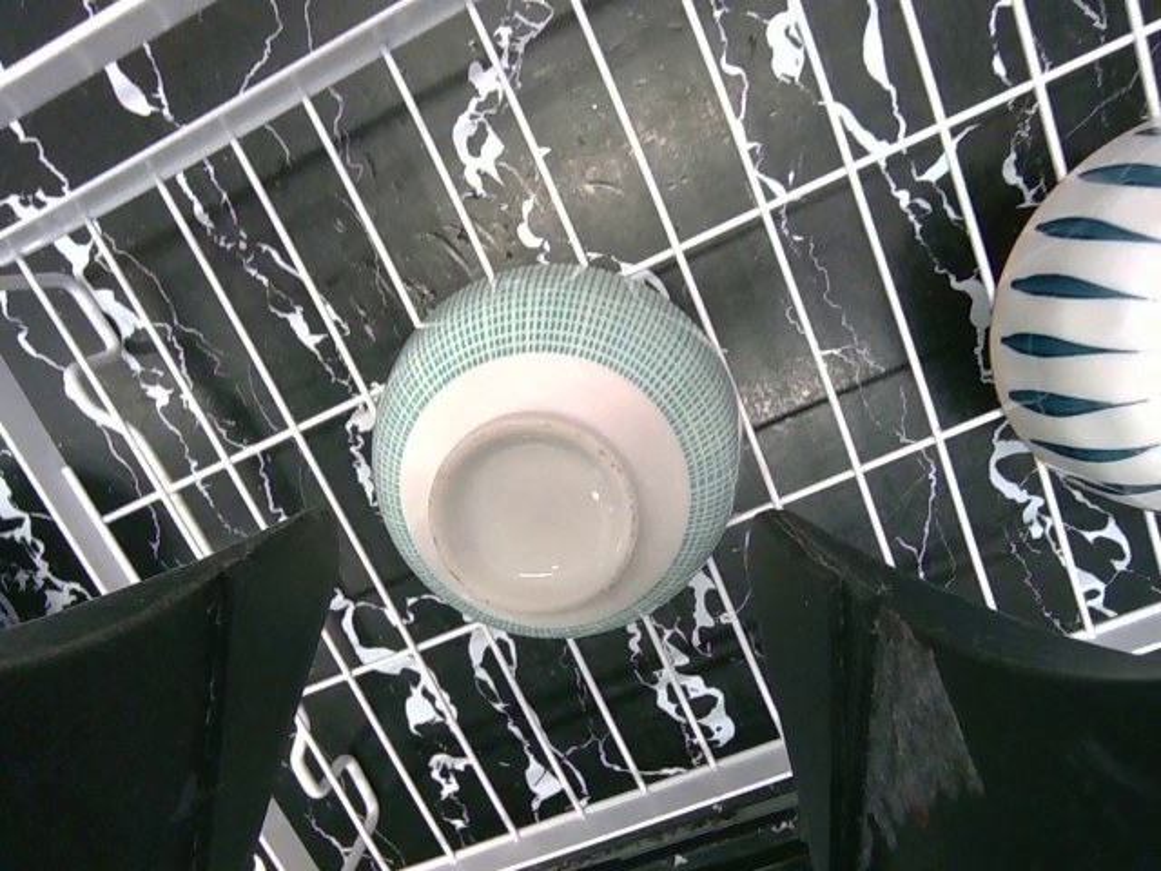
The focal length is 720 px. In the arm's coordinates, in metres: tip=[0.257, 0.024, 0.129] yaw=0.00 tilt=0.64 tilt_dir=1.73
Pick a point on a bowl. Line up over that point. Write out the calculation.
Bowl: pixel (557, 449)
Where the gripper would land: (553, 496)
Offset right in the picture ≈ 0.001 m
Offset up in the picture ≈ 0.012 m
Picture right, in the arm's axes = (cos(yaw), sin(yaw)) = (cos(0.00), sin(0.00)) = (1.000, 0.000)
Picture up, in the arm's axes = (-sin(yaw), cos(yaw)) = (0.000, 1.000)
Move = offset right × picture right + offset up × picture up = 0.001 × (1.000, 0.000) + 0.012 × (0.000, 1.000) = (0.001, 0.012) m
Goal = tip + move = (0.257, 0.024) + (0.001, 0.012) = (0.258, 0.036) m
Length of the move = √(0.001² + 0.012²) = 0.012 m
Lined up already (within 0.02 m)? 0.012 < 0.02, so yes
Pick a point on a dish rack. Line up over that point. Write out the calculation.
Dish rack: pixel (115, 31)
Where the gripper would land: (553, 496)
Offset right in the picture ≈ -0.088 m
Offset up in the picture ≈ 0.097 m
Picture right, in the arm's axes = (cos(yaw), sin(yaw)) = (cos(0.00), sin(0.00)) = (1.000, 0.000)
Picture up, in the arm's axes = (-sin(yaw), cos(yaw)) = (0.000, 1.000)
Move = offset right × picture right + offset up × picture up = -0.088 × (1.000, 0.000) + 0.097 × (0.000, 1.000) = (-0.088, 0.097) m
Goal = tip + move = (0.257, 0.024) + (-0.088, 0.097) = (0.169, 0.121) m
Length of the move = √((-0.088)² + 0.097²) = 0.131 m
Lined up already (within 0.02 m)? 0.131 ≥ 0.02, so no
